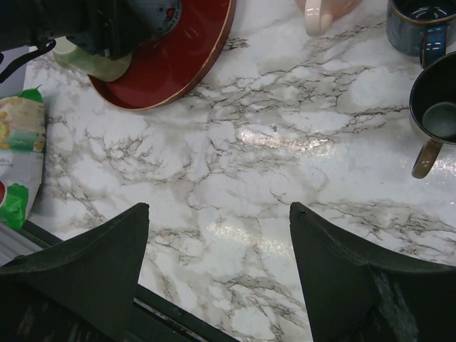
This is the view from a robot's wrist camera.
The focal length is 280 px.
Which side of the navy mug at <420, 25>, right or left from the camera's view, can a gripper come in from sideways with no risk of bumping the pale pink ceramic mug at <320, 12>? Return JSON.
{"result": "right"}
If the brown mug at <432, 95> and the pale pink ceramic mug at <320, 12> swapped places, would the brown mug at <432, 95> end up farther right in the picture? Return JSON.
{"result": "no"}
Which side of the gripper, right or left, faces away from the navy mug at <420, 25> in the camera image? Return JSON.
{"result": "left"}
Taking the top-left corner as the origin, which would have the minimum y pixel coordinate, the navy mug at <420, 25> or the brown mug at <432, 95>? Return JSON.
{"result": "the navy mug"}
